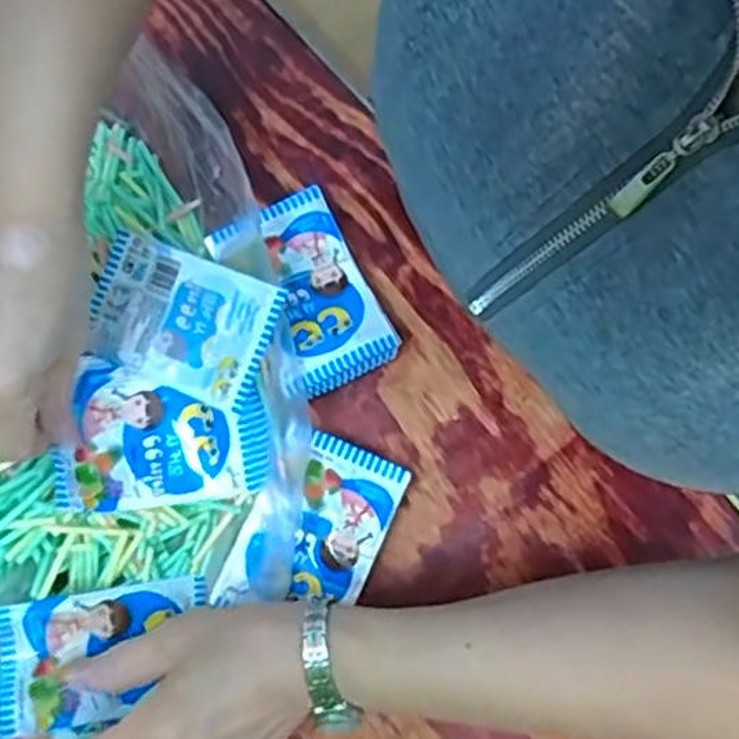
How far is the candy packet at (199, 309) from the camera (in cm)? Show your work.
Opposite edges: (95, 287), (265, 353)
True size ≈ 9.2 cm
Apparent size = √((265 - 95)² + (353 - 287)²) = 182 px
Focal length ≈ 820 px
Distance from the camera = focal length × true size / apparent size = 820 × 9.2 / 182 = 41.5 cm
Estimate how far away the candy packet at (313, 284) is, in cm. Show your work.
Opposite edges: (261, 208), (354, 380)
True size ≈ 10.7 cm
Apparent size = √((354 - 261)² + (380 - 208)²) = 196 px
Distance from the camera = focal length × true size / apparent size = 820 × 10.7 / 196 = 44.8 cm
